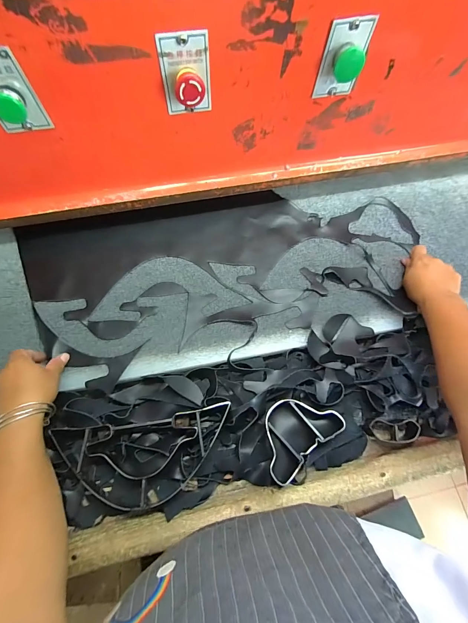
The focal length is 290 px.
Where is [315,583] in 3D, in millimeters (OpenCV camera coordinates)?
(58, 193, 204)

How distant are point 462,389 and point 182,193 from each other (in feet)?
1.677

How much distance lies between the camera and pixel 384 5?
0.338 meters

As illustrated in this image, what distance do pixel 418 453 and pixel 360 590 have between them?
312mm

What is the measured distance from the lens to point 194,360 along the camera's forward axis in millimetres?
481

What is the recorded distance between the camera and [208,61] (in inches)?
13.97

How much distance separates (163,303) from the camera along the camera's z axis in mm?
513

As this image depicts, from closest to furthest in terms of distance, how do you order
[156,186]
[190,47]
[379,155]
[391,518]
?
[190,47] < [156,186] < [379,155] < [391,518]

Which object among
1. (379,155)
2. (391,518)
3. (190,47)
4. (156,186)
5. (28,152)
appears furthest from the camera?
(391,518)

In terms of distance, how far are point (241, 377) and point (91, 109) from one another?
17.46 inches

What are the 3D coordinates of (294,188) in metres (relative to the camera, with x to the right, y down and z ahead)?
(0.128, -0.261, 0.611)

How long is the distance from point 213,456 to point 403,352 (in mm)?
347

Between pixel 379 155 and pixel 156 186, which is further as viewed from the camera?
pixel 379 155

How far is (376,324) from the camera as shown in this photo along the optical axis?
51.5 cm

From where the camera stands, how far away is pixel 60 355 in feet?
1.506

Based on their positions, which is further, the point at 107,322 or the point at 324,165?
the point at 324,165

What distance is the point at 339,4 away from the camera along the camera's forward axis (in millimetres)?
330

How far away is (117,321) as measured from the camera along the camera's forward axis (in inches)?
19.51

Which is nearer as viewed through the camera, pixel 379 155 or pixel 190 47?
pixel 190 47

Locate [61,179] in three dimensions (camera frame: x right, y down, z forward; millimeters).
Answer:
(-280, -214, 466)

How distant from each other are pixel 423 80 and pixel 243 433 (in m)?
0.613

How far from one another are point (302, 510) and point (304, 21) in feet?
1.757

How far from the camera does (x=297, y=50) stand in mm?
365
